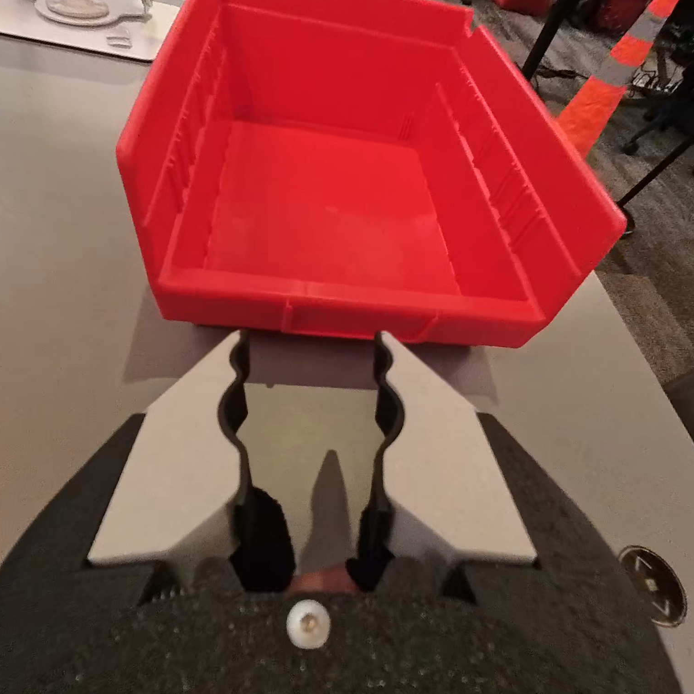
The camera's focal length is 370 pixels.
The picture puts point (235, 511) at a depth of 0.067 m.
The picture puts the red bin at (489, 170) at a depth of 0.276 m.
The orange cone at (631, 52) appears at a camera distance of 1.384 m.
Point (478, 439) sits 0.086 m from the camera.
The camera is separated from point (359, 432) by 0.203 m.
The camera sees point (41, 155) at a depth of 0.274 m.
